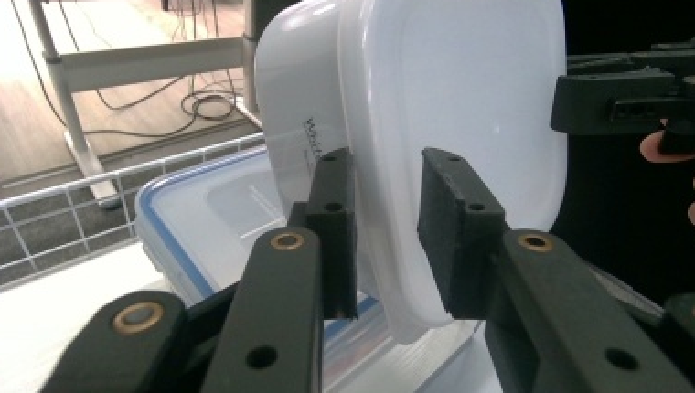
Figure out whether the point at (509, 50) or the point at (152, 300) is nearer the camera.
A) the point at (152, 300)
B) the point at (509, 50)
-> A) the point at (152, 300)
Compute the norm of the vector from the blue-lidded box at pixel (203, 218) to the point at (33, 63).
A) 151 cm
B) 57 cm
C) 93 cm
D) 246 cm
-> D) 246 cm
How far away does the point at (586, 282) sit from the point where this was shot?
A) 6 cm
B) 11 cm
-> A) 6 cm
